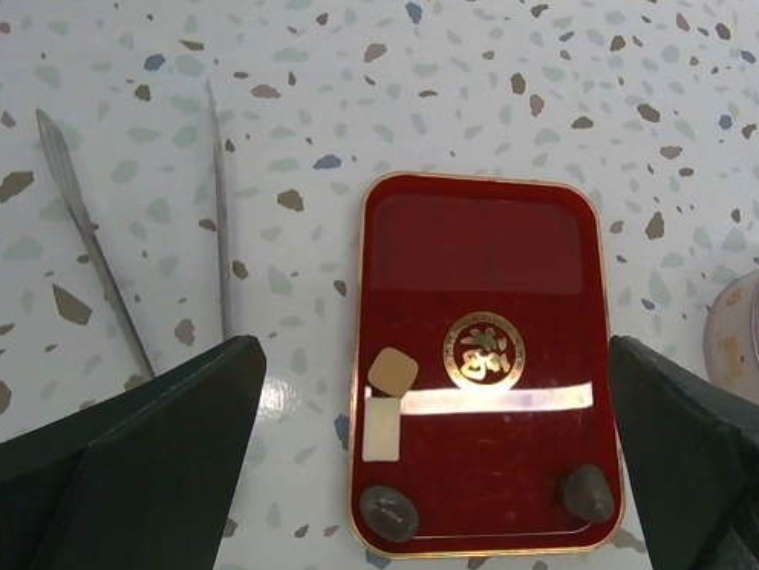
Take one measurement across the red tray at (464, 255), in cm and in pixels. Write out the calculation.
Actual span: about 24.0 cm
Opposite edges: (486, 180), (486, 553)
Apparent span = 553 - 180 = 373 px
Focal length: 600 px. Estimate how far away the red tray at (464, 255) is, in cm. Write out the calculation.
Distance = focal length * actual span / apparent span = 600 * 24.0 / 373 = 38.6 cm
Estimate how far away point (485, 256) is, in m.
0.421
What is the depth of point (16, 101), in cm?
39.6
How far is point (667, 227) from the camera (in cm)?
45.9
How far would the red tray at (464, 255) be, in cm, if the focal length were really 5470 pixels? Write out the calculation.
Distance = focal length * actual span / apparent span = 5470 * 24.0 / 373 = 352.0 cm
